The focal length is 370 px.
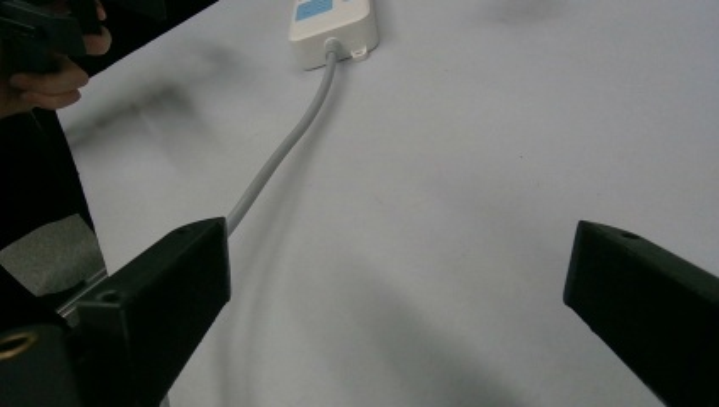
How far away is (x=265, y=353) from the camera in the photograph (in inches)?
6.57

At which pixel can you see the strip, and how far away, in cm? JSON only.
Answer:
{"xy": [333, 21], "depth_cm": 29.0}

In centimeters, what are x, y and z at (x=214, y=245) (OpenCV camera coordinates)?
(-3.4, 1.0, 8.8)

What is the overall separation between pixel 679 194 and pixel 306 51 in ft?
0.849

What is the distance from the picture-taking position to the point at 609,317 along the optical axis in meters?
0.076

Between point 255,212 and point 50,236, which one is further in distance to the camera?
point 50,236

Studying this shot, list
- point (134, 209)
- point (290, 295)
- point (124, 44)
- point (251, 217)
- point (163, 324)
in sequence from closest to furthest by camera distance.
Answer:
point (163, 324), point (290, 295), point (251, 217), point (134, 209), point (124, 44)

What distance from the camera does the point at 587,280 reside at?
8.1 centimetres

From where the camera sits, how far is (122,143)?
340 millimetres

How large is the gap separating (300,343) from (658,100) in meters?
0.209

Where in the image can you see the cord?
(280, 153)

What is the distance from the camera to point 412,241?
17.9 cm

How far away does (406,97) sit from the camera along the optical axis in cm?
24.8

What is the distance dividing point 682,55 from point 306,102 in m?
0.229

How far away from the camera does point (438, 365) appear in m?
0.141

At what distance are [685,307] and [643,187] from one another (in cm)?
12.1

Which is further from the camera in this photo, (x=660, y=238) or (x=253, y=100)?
(x=253, y=100)

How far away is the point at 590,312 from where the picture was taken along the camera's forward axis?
81mm

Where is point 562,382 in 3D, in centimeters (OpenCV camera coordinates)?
(6.9, 6.1, 12.5)
